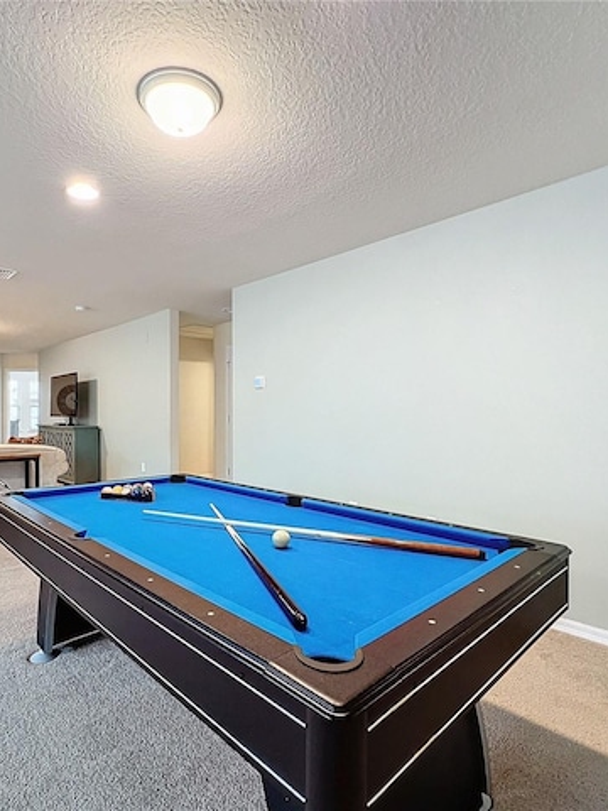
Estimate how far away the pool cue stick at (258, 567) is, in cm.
105.9
